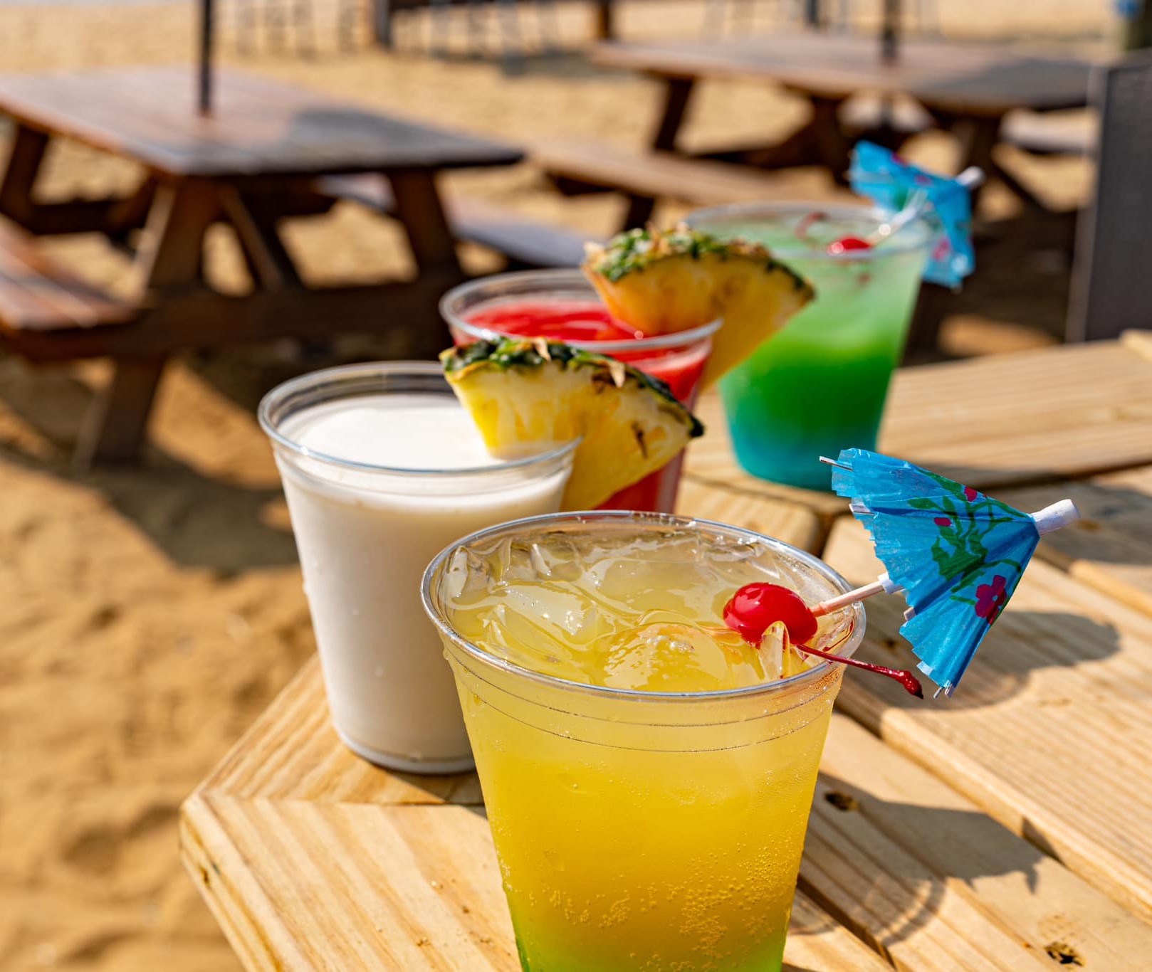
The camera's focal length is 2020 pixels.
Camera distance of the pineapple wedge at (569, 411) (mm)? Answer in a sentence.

Looking through the camera, the pineapple wedge at (569, 411) is about 608 millimetres away.

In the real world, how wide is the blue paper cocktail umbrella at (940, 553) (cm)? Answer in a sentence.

The blue paper cocktail umbrella at (940, 553) is roughly 7 centimetres across.

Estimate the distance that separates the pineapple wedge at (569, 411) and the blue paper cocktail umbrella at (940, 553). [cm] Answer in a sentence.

The vector from the pineapple wedge at (569, 411) to the blue paper cocktail umbrella at (940, 553) has a length of 15 centimetres.

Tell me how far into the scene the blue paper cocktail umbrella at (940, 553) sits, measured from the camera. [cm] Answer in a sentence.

Measured from the camera, the blue paper cocktail umbrella at (940, 553) is 49 centimetres away.

